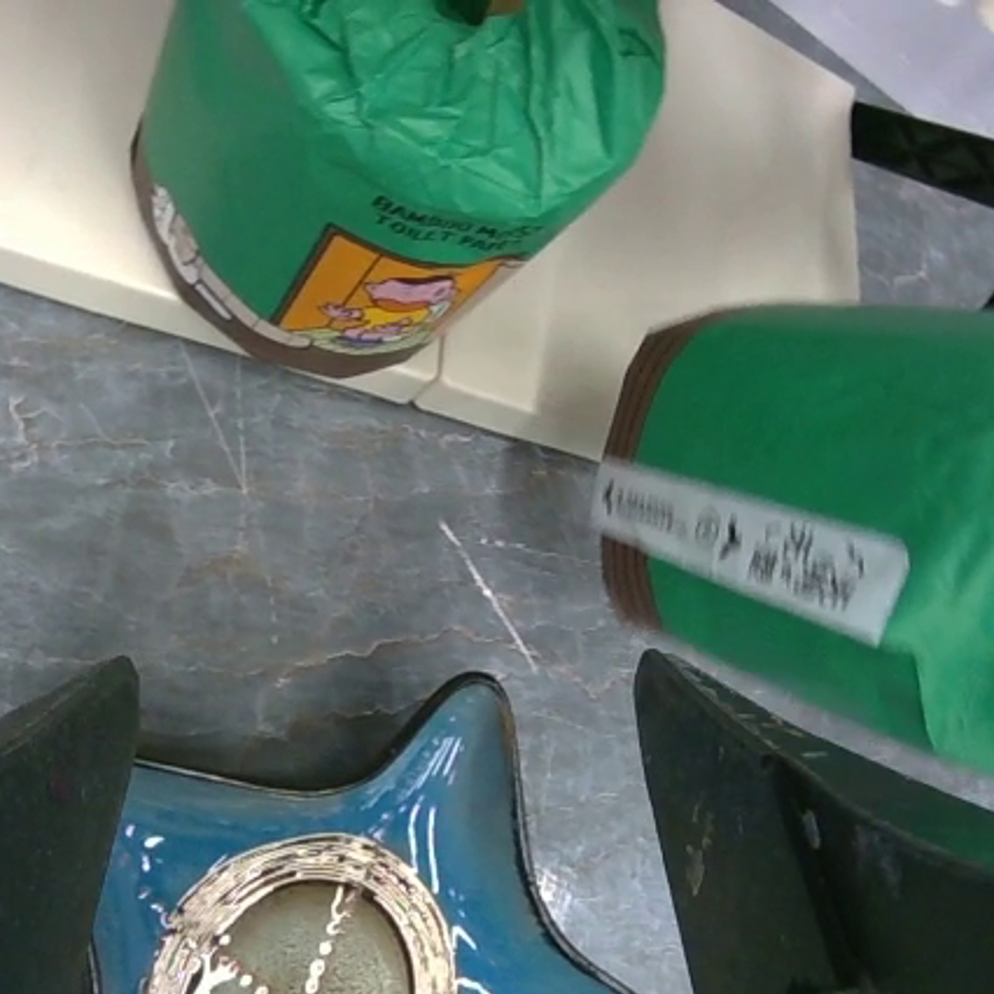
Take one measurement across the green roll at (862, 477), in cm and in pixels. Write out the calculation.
True size ≈ 10.0 cm
Opposite edges: (855, 717), (868, 309)
Size in the image = √((868 - 855)² + (717 - 309)²) = 408 px
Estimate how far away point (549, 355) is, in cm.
34.9
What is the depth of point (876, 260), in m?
0.506
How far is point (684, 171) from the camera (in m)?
0.405
